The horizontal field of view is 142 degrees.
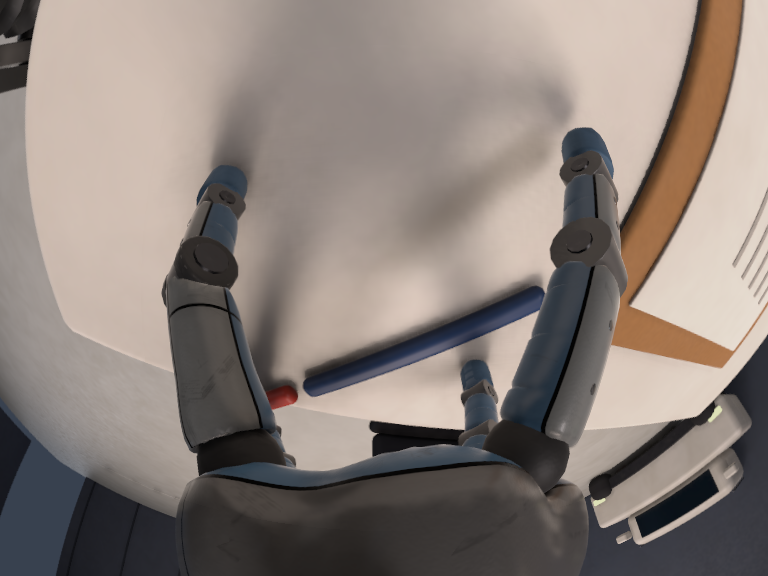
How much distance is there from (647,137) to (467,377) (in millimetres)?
144

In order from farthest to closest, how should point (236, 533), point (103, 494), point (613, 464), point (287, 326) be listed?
point (103, 494)
point (613, 464)
point (287, 326)
point (236, 533)

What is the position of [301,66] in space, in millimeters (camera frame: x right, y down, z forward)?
(-26, -70, 78)

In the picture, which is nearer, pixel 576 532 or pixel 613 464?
pixel 576 532

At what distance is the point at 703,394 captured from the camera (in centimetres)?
25.4

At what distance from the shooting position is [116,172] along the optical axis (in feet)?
0.293

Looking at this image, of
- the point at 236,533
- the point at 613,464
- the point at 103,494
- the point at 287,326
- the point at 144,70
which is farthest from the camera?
the point at 103,494

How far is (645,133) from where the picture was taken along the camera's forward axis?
87mm

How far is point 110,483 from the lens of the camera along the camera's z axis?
337.2 cm

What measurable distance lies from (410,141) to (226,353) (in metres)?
0.084

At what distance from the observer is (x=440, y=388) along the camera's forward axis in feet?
0.554

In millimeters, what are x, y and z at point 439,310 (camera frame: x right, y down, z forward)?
(25, 10, 136)

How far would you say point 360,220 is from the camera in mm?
110

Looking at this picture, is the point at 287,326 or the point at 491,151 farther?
the point at 287,326

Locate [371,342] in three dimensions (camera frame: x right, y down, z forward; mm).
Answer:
(-6, 26, 145)

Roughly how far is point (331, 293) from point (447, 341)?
0.055 meters

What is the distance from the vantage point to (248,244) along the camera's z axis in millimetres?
114

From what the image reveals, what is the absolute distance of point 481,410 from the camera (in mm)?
120

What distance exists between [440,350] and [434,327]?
11mm

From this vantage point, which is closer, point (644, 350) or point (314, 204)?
point (314, 204)

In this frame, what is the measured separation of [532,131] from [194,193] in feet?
0.418

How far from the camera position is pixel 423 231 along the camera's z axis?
4.48 inches

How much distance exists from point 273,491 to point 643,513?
4.516 meters
